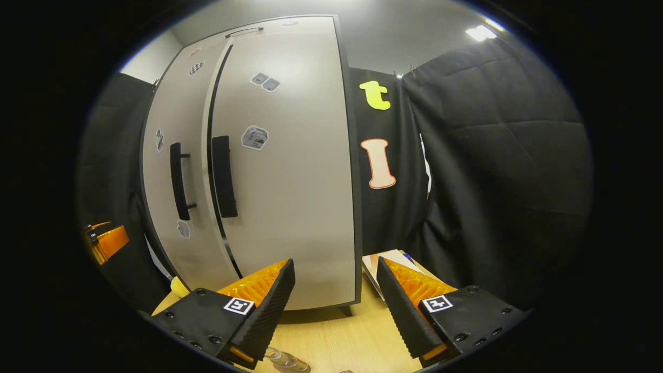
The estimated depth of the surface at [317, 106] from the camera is 11.0 inches.
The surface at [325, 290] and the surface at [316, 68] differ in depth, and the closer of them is the surface at [316, 68].
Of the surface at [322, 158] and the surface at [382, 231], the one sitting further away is the surface at [382, 231].
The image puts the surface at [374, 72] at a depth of 36.8 inches.
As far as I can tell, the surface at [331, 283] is 13.6 inches from the camera.
